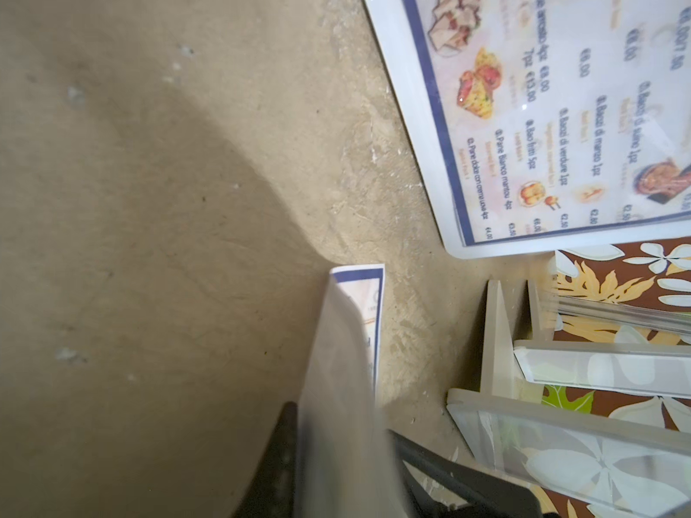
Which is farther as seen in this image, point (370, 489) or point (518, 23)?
point (518, 23)

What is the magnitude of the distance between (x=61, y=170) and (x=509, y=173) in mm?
176

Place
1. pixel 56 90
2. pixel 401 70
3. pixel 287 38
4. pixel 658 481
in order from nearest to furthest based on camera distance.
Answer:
1. pixel 56 90
2. pixel 287 38
3. pixel 401 70
4. pixel 658 481

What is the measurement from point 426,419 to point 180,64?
232 millimetres

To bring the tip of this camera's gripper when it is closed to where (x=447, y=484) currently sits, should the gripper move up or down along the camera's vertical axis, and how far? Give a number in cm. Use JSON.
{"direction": "down", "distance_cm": 5.3}

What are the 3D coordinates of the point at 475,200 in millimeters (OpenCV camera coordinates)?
(72, -31, 172)

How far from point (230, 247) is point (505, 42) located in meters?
0.128

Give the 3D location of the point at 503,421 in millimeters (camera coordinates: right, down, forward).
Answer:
(110, 107, 217)

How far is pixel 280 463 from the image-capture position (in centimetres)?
6.8

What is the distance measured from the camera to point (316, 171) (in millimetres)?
111

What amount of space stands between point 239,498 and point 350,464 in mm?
55

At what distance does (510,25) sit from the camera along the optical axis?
0.378 feet

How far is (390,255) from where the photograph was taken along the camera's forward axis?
15.6 cm

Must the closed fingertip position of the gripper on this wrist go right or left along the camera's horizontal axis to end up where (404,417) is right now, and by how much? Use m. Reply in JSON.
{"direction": "right", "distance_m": 0.045}

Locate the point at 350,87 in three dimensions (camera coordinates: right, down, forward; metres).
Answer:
(0.002, -0.067, 0.121)

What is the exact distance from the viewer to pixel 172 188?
0.072 metres

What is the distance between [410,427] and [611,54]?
0.650 ft

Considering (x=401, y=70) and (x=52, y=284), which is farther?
(x=401, y=70)

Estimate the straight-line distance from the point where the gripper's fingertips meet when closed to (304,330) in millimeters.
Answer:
30

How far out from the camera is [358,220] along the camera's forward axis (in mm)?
133

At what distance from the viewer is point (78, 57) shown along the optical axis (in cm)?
5.5

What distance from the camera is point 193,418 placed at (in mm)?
81

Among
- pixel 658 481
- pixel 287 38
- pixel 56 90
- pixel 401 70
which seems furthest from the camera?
pixel 658 481

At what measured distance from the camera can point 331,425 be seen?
0.274 ft

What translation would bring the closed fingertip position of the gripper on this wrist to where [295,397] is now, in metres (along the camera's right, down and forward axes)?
(-0.010, 0.001, 0.017)

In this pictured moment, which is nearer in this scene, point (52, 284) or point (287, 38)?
point (52, 284)

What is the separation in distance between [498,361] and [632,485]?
0.324ft
